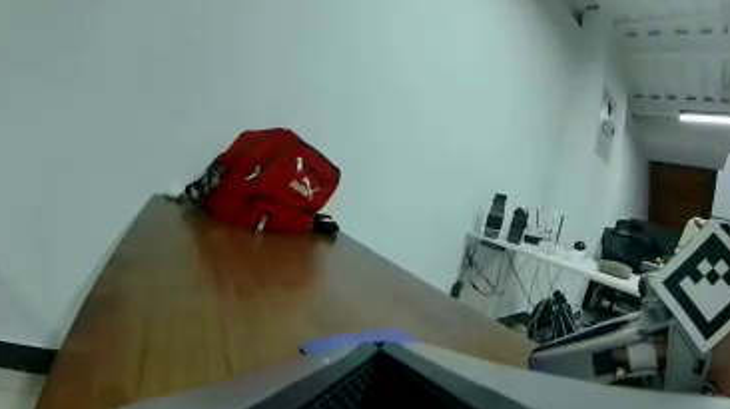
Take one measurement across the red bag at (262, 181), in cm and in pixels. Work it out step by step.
Actual size ≈ 31.8 cm
Edge pixels: (224, 153), (314, 220)
Apparent size = √((314 − 224)² + (220 − 153)²) = 112 px
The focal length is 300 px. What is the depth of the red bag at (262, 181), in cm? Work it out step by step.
Depth = focal length × actual size ÷ apparent size = 300 × 31.8 ÷ 112 = 85.2 cm
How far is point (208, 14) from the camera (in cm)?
79.5
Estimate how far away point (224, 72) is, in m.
0.86
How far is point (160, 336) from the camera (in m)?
0.25
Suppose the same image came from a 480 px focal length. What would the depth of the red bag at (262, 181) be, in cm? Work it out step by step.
Depth = focal length × actual size ÷ apparent size = 480 × 31.8 ÷ 112 = 136.3 cm
